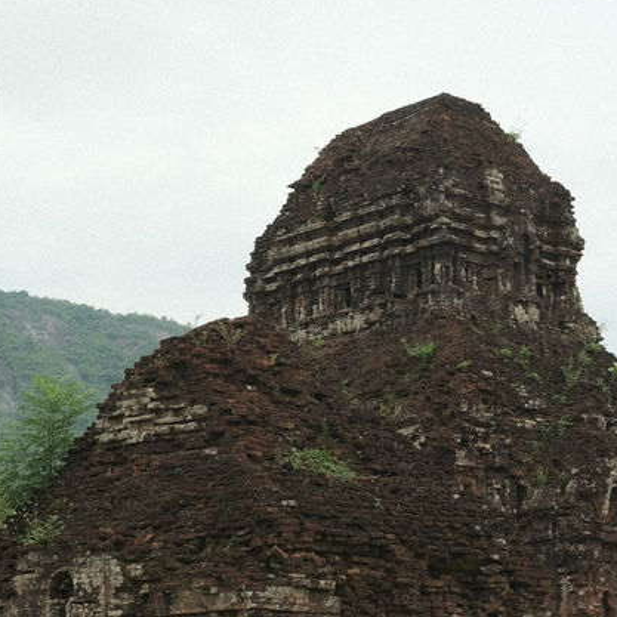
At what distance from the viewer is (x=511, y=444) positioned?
940 inches

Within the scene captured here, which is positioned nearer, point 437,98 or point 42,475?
point 42,475

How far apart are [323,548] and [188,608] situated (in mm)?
1632

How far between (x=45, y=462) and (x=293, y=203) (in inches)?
321

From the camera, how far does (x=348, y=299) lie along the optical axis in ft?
90.2

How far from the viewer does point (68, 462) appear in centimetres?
1958

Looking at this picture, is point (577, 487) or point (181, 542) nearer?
point (181, 542)

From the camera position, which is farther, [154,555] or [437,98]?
[437,98]

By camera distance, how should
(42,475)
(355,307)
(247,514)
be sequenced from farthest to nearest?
1. (355,307)
2. (42,475)
3. (247,514)

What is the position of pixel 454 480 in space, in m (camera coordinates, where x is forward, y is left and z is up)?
(23.04, -2.19, -2.56)

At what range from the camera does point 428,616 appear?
18.0 meters

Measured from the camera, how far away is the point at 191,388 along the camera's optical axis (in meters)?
18.6

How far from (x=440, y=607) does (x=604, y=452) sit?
6762 mm

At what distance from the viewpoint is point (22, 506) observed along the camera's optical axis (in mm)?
19517

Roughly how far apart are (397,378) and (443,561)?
252 inches

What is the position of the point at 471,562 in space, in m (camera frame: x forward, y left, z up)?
(18.58, -1.96, -3.07)

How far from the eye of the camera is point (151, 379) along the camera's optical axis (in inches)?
743

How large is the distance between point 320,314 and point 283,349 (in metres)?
8.17

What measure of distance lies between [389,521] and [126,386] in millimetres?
3804

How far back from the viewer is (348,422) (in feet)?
63.4

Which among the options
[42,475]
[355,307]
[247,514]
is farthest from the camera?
[355,307]

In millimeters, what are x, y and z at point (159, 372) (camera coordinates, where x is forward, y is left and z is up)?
(18878, 1834, -781)

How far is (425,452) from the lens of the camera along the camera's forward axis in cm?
2307
